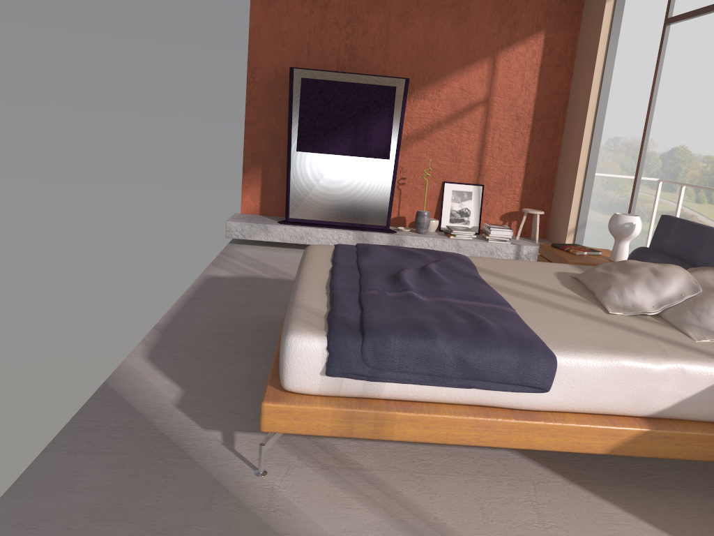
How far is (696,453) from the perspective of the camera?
2.45m

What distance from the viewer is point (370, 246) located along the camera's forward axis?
153 inches

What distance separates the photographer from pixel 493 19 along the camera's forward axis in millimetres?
6526

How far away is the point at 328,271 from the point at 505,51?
4360mm

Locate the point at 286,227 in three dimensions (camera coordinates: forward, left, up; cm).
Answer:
(638, 72, 42)

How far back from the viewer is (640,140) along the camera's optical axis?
847 inches

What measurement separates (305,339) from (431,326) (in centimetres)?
50

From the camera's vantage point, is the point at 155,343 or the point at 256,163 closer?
the point at 155,343

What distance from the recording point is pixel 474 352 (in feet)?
7.72

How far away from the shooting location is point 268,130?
6714 millimetres

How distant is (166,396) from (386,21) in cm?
491

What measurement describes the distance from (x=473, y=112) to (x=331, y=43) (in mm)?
1686

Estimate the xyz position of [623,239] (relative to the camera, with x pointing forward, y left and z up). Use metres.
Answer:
(4.35, -1.88, 0.20)

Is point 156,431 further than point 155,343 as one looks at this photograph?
No

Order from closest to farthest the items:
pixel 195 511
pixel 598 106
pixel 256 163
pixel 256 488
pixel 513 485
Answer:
pixel 195 511 → pixel 256 488 → pixel 513 485 → pixel 598 106 → pixel 256 163

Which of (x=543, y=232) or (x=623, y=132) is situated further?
(x=623, y=132)

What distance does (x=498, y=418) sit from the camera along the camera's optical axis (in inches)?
94.2

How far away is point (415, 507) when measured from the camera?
229 cm

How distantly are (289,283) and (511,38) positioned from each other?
143 inches

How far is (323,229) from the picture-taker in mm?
6401

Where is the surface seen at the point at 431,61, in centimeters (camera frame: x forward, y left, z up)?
(660, -80, 221)

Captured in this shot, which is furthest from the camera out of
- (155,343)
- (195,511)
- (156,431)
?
(155,343)

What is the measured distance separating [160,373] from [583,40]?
5516mm
